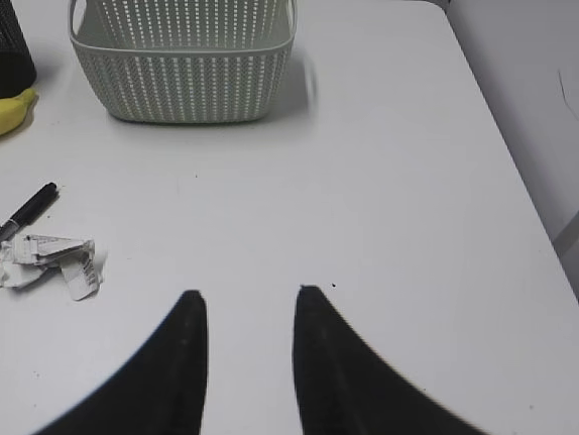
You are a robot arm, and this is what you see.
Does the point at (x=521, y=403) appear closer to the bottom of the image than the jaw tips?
Yes.

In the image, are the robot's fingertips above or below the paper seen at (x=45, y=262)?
In the image, the robot's fingertips are below the paper seen at (x=45, y=262).

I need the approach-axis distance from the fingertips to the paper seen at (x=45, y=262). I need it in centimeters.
About 22.6 cm along the axis.

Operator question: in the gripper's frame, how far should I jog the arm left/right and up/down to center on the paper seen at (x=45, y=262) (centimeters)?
Move the gripper 14.9 cm to the left and 10.4 cm down.

